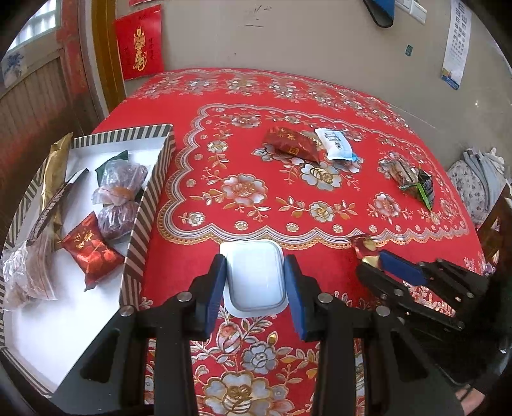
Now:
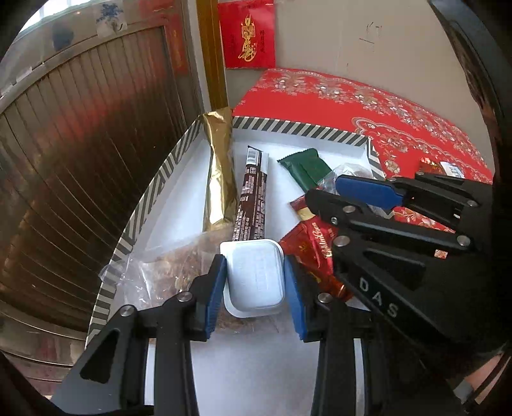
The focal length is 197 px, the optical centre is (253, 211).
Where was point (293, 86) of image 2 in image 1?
[162, 89]
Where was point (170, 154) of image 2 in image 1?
[32, 181]
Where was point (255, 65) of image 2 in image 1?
[147, 73]
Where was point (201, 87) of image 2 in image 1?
[101, 104]
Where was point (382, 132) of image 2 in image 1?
[230, 113]
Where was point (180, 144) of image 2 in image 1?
[40, 171]
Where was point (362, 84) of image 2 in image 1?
[250, 70]
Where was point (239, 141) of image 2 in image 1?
[82, 158]
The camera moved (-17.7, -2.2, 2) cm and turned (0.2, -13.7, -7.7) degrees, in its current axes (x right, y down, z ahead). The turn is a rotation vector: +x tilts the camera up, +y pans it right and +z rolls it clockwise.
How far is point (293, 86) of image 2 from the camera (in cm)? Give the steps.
In image 1: (162, 89)
Lens distortion: too large to triangulate
Depth by eye ≈ 38.7 cm
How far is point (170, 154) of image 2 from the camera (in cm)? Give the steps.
In image 1: (32, 181)
Lens distortion: too large to triangulate
Depth by eye ≈ 18.6 cm
